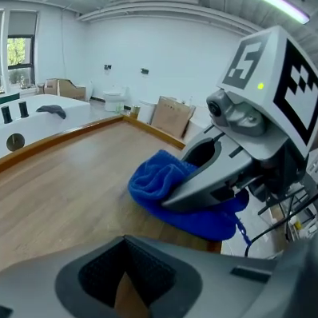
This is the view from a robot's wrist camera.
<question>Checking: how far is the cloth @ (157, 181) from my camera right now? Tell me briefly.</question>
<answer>The z-distance from the camera to the cloth @ (157, 181) is 13.0 centimeters.</answer>
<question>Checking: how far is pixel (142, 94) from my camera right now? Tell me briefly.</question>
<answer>The z-distance from the camera to pixel (142, 94) is 289.8 centimeters.</answer>
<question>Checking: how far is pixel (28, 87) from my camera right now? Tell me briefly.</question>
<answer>The z-distance from the camera to pixel (28, 87) is 187.5 centimeters.</answer>
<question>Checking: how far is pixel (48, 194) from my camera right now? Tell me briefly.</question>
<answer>The z-distance from the camera to pixel (48, 194) is 9.8 centimeters.</answer>
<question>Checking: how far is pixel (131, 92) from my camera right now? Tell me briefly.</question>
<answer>The z-distance from the camera to pixel (131, 92) is 293.4 centimeters.</answer>
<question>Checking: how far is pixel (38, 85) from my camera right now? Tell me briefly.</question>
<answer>The z-distance from the camera to pixel (38, 85) is 187.8 centimeters.</answer>
